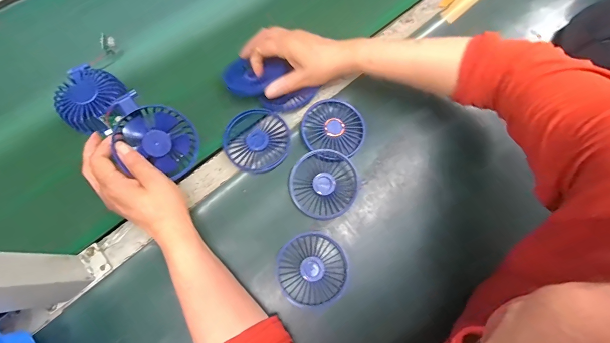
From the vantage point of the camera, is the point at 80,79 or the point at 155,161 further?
the point at 80,79

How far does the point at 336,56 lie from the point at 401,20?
17.2cm

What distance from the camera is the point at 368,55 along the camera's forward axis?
39.0 centimetres

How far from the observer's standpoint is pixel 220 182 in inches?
16.27

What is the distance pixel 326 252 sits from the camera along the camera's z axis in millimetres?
399

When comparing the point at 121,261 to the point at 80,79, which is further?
the point at 80,79

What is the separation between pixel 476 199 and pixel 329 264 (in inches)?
8.49

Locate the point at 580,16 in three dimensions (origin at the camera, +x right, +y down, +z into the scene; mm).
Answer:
(420, -237, 472)

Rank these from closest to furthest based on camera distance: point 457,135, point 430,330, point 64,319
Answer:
point 64,319
point 430,330
point 457,135

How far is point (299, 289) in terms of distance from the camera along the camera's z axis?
15.26 inches

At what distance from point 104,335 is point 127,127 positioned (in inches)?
9.68

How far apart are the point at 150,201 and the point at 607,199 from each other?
381 millimetres

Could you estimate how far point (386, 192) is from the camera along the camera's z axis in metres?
0.419

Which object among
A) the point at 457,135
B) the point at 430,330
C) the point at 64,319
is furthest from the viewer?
the point at 457,135

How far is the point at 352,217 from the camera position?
0.413 m

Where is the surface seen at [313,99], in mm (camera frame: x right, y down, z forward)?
(12, -103, 448)

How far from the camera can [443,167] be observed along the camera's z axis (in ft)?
1.427

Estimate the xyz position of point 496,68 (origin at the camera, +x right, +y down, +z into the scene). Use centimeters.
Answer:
(21.5, -11.6, 34.9)

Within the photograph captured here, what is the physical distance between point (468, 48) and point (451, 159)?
0.152 meters

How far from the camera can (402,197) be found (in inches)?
16.45

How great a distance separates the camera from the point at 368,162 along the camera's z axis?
430 millimetres

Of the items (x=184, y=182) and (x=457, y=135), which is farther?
(x=457, y=135)

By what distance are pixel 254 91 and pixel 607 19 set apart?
523 millimetres
